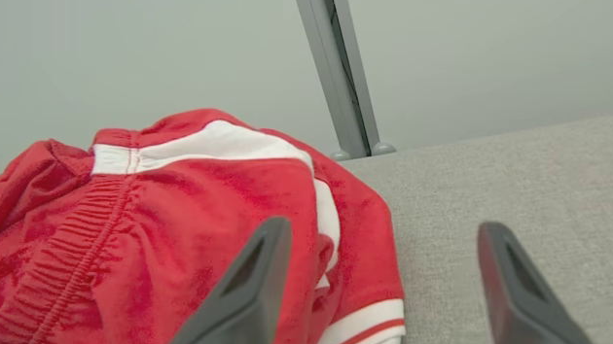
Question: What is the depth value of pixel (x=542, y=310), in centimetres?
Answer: 7.4

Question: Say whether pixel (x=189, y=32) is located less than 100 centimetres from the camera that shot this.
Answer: Yes

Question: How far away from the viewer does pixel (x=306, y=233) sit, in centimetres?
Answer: 17.9

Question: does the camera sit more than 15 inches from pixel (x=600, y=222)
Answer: No

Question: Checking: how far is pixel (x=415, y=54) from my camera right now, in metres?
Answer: 0.655

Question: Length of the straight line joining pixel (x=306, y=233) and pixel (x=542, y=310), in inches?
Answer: 4.4

